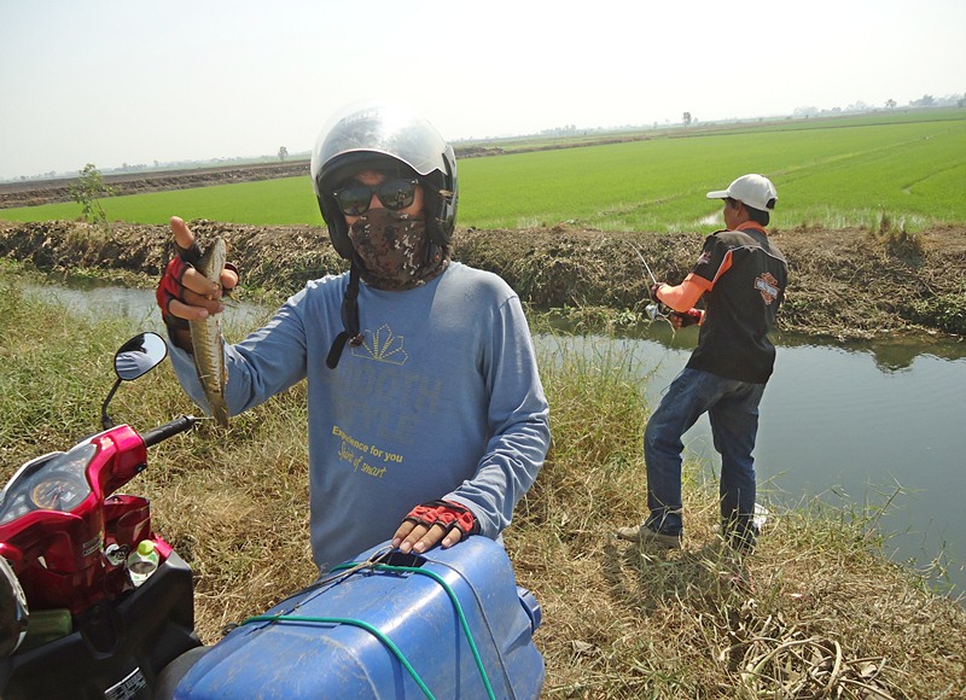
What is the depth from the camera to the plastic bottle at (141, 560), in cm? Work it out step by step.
Edges: (155, 545), (129, 578)
Physical size parallel to the image plane: about 10.9 cm
Size in pixels = sqrt((155 - 129)^2 + (578 - 545)^2) = 42 px
Focal length: about 640 px
Distance from the camera = focal length * physical size / size in pixels = 640 * 10.9 / 42 = 166.1 cm
